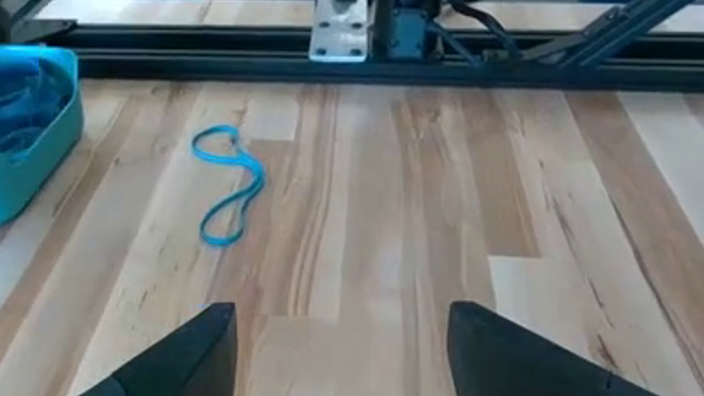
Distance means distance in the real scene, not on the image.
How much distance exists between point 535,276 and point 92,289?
26.0 centimetres

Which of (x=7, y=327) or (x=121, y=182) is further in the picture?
(x=121, y=182)

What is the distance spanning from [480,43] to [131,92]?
0.317m

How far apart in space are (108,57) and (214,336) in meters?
0.486

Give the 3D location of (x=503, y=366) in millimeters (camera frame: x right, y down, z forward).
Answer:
(22, 25, 85)

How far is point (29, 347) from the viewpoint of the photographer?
291mm

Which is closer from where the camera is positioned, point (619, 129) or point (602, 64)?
point (619, 129)

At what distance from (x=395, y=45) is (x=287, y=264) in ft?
0.775

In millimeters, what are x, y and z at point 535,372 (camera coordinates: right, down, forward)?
(24, 23, 78)

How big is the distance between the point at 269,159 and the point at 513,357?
1.167ft

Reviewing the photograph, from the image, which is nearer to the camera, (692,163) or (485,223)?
(485,223)

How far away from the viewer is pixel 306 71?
0.505 meters

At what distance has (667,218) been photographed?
0.388 m

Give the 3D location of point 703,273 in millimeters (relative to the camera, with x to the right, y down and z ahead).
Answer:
(204, 45, 351)

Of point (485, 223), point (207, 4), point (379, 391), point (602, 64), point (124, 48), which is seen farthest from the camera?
point (207, 4)

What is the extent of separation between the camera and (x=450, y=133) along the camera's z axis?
1.496 ft

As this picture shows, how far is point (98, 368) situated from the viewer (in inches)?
11.16

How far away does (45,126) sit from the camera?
41.0 cm

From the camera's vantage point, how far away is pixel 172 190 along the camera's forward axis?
396 millimetres

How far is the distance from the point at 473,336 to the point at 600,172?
36.4cm

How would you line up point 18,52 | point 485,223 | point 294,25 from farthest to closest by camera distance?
point 294,25 → point 18,52 → point 485,223

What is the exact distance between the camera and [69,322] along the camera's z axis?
30.4cm

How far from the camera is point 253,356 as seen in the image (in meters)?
0.294
